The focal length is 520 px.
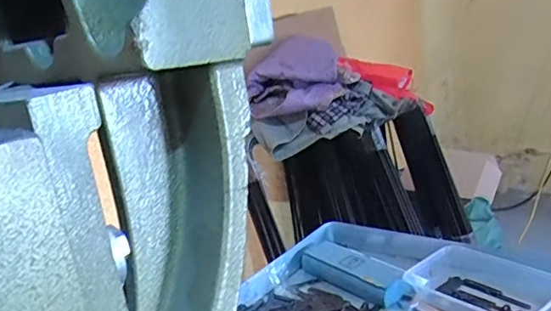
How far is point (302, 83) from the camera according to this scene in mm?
1503

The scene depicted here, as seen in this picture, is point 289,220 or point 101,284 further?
point 289,220

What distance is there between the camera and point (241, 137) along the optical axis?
21.9cm

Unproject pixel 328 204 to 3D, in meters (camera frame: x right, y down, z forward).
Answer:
(0.184, 0.168, 1.772)

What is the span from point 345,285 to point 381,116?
951mm

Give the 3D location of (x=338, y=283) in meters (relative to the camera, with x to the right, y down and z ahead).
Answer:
(0.085, 0.172, 0.694)

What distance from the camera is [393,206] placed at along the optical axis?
165.2 centimetres

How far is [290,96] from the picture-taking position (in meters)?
1.500

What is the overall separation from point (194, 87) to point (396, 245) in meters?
0.622

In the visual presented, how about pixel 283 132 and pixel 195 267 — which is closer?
pixel 195 267

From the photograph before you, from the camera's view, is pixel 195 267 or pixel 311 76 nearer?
pixel 195 267

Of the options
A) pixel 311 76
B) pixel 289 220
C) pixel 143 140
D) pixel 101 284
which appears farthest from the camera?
pixel 289 220

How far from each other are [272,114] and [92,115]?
54.83 inches

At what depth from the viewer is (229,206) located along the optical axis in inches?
8.64

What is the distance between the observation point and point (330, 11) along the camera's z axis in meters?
1.785

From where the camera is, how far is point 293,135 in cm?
149.4

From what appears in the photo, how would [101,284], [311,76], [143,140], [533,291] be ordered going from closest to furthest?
[101,284] → [143,140] → [533,291] → [311,76]

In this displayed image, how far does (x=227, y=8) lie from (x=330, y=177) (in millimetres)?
1520

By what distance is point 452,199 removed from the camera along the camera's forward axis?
178.6 cm

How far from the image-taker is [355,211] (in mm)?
1734

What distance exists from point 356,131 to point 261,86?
31.5 centimetres

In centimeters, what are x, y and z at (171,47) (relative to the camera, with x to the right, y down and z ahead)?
(-3.7, -3.9, 18.6)

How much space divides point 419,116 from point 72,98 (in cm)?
160.2
